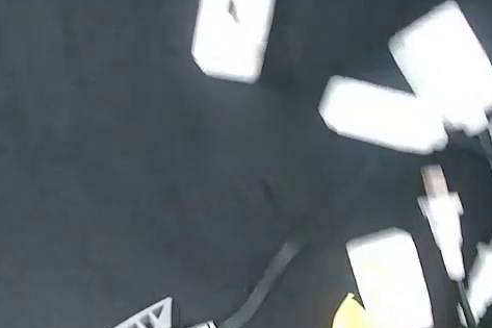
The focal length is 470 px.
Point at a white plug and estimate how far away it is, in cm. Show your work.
Position in the image: (442, 209)
Opposite edges: (425, 168), (462, 258)
Size in pixels = √((462 - 425)² + (258 - 168)²) = 97 px
Real size ≈ 5.1 cm
Distance = focal length · real size / size in pixels = 470 · 5.1 / 97 = 24.7 cm
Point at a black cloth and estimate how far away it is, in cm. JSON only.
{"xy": [72, 178], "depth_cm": 25.9}
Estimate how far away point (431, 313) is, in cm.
25.9
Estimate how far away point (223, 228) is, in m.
0.26
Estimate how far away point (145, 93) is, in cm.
24.9
